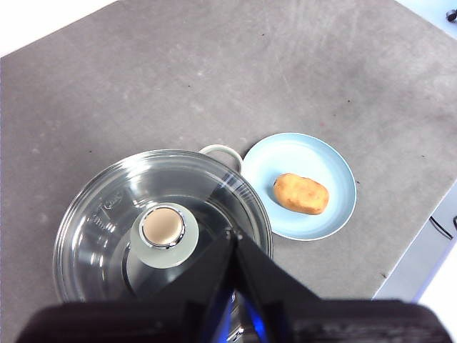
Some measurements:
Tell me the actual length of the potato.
Around 8.8 cm, longest side.

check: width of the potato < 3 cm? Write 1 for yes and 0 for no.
0

